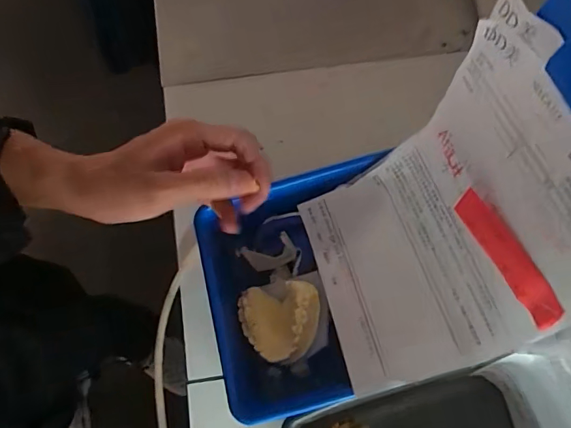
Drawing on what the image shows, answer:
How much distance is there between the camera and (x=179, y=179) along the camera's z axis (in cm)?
26.7

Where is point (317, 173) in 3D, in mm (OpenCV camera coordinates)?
(24, -31, 332)

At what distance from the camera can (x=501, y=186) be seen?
24.2 cm

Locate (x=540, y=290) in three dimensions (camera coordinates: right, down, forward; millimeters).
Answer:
(128, 39, 224)

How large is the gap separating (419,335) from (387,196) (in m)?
0.098

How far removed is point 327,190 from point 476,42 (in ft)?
0.476

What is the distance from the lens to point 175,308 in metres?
0.429

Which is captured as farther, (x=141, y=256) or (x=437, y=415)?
(x=141, y=256)

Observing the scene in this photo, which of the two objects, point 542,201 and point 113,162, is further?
point 113,162

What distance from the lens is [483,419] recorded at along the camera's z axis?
32.6 cm

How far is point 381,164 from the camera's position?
327 millimetres

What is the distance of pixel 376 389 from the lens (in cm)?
27.0

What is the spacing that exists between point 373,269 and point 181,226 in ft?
0.666

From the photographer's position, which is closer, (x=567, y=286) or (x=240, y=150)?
(x=567, y=286)

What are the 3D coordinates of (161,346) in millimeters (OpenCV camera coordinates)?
(-118, 127, 424)

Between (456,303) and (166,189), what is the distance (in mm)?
193

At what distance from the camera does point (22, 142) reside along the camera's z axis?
0.942 feet

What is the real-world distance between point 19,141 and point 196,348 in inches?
9.38

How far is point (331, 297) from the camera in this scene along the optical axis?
317 mm

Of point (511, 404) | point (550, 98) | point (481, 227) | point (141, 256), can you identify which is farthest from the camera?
point (141, 256)

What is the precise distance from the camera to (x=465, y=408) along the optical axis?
331 millimetres

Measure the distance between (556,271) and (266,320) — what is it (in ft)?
0.627

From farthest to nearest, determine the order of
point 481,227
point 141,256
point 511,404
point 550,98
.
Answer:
point 141,256 > point 511,404 > point 481,227 > point 550,98
